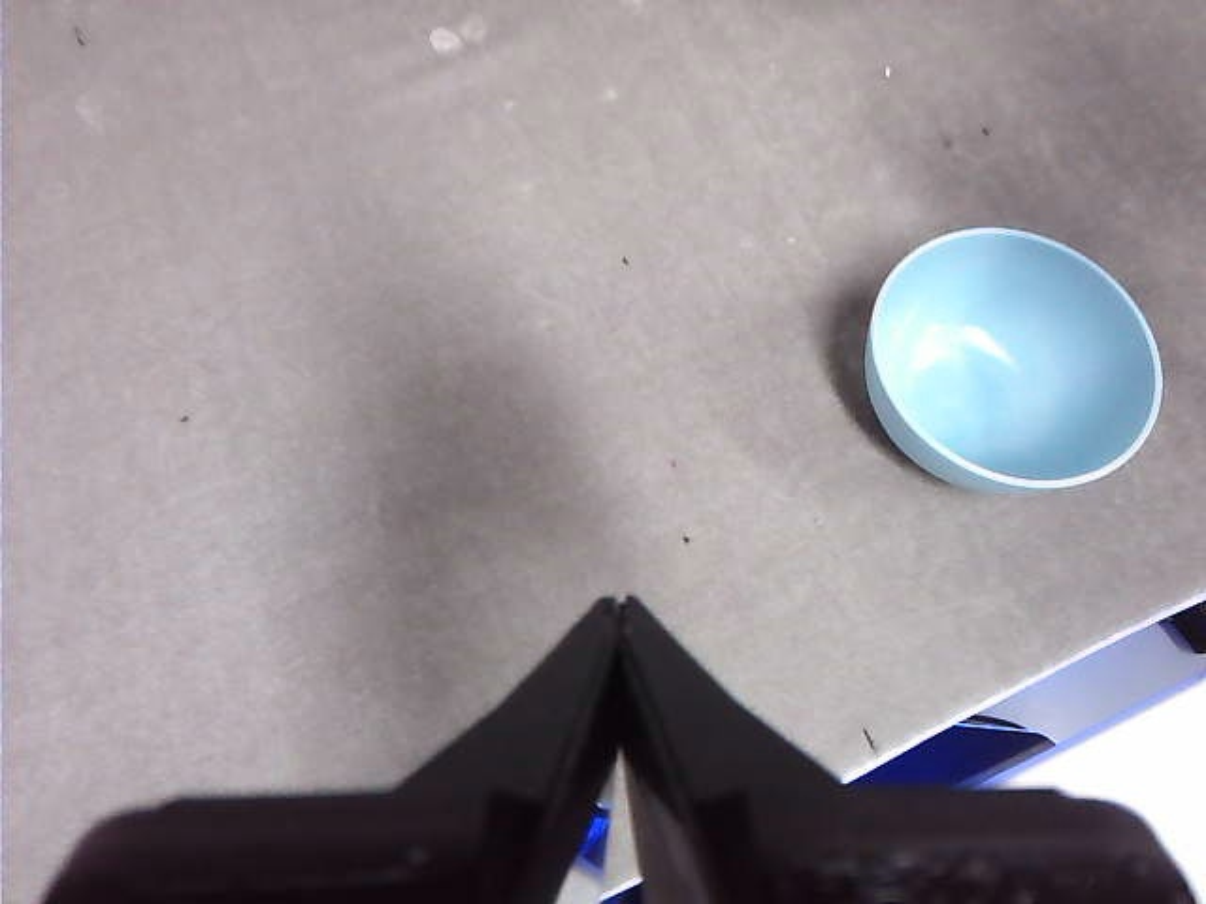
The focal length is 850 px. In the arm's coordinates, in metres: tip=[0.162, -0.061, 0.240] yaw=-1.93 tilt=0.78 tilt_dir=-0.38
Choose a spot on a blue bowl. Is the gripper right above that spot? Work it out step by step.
Blue bowl: at (1014, 381)
Spot straight below the gripper: (607, 772)
Gap right in the picture: about 0.193 m
Gap up in the picture: about 0.173 m
Picture right, in the arm's axes = (cos(yaw), sin(yaw)) = (cos(-1.93), sin(-1.93)) = (-0.352, -0.936)
Picture up, in the arm's axes = (-sin(yaw), cos(yaw)) = (0.936, -0.352)
Move = gap right * picture right + gap up * picture up = 0.193 * (-0.352, -0.936) + 0.173 * (0.936, -0.352) = (0.094, -0.242) m
Target = tip + move = (0.162, -0.061) + (0.094, -0.242) = (0.256, -0.303) m
Distance to move = sqrt(0.094^2 + (-0.242)^2) = 0.260 m
Lined up (within 0.02 m)? 0.260 >= 0.02, so no
